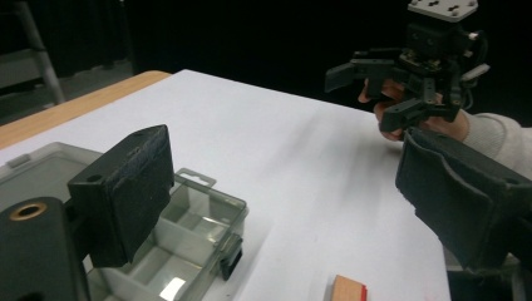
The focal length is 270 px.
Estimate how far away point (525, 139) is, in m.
0.296
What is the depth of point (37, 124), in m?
0.403
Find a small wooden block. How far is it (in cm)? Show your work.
Location: (344, 289)
Edges: (334, 287), (365, 287)
Size in pixels = 365 - 334 = 31 px
Physical size: about 2.5 cm
Depth = focal length * physical size / size in pixels = 270 * 2.5 / 31 = 21.8 cm
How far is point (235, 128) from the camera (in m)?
0.421
